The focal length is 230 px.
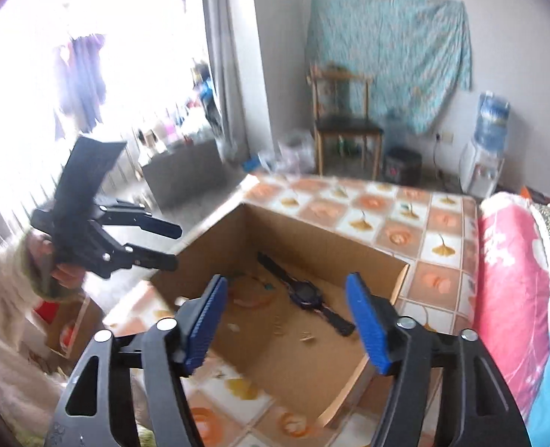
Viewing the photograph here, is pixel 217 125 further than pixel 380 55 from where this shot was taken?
Yes

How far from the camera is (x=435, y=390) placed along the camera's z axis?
0.182 meters

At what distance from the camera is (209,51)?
1.374 meters

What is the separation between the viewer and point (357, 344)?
10.37 inches

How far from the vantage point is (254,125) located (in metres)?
1.717

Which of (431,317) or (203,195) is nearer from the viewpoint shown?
(431,317)

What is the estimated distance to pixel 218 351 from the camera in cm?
28.0

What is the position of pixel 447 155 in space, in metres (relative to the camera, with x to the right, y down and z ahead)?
(1.244, -0.497, 1.287)

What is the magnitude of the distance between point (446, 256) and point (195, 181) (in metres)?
1.488

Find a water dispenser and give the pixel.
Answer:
(485, 152)

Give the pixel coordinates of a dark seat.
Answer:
(347,126)

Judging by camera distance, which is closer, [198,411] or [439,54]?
[198,411]

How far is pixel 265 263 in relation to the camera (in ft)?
1.281

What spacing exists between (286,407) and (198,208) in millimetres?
1379

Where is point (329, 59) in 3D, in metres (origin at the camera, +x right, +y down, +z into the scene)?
(0.423, -1.340, 1.511)

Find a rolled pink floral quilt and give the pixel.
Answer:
[506, 283]

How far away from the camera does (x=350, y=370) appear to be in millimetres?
239

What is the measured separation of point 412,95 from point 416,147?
0.400 meters

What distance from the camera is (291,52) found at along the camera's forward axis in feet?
4.906

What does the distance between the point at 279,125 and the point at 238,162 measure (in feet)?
1.519

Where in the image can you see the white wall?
(497, 45)
